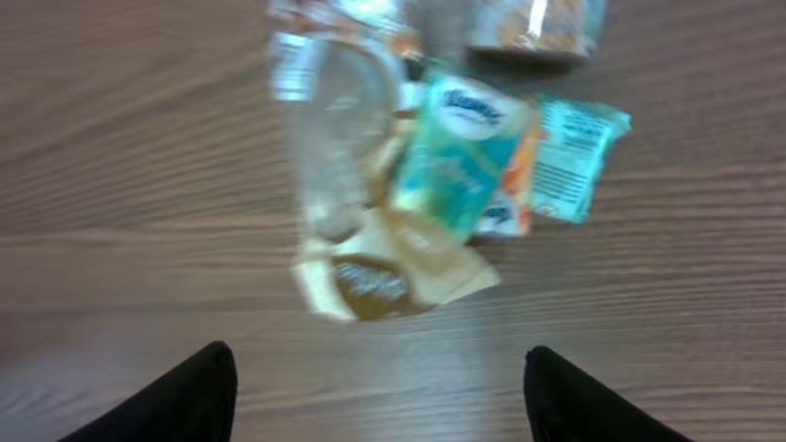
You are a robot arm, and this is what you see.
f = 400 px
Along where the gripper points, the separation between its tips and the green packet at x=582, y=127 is 150 millimeters.
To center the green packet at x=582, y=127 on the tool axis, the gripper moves 106 millimeters right and 26 millimeters up.
